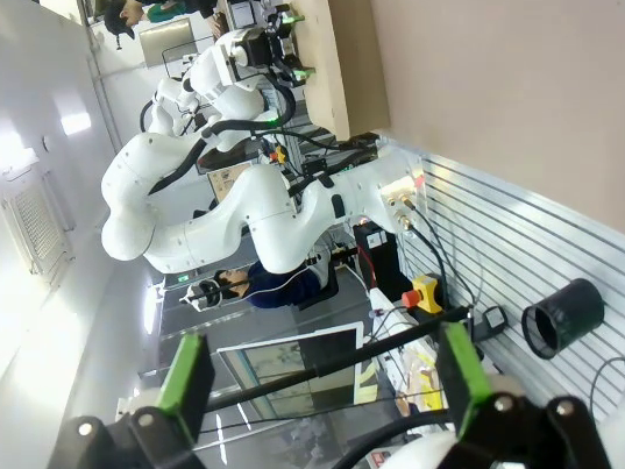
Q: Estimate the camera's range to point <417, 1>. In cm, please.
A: 44.4 centimeters from the camera.
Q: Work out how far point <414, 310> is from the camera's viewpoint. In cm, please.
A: It's roughly 101.5 centimeters from the lens.
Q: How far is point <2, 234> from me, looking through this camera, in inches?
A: 84.9 inches, roughly.
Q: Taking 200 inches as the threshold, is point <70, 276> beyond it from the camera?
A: no
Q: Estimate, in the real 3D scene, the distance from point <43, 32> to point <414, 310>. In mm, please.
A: It comes to 4697 millimeters.
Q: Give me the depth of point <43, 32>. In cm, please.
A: Close to 350.4 centimeters.
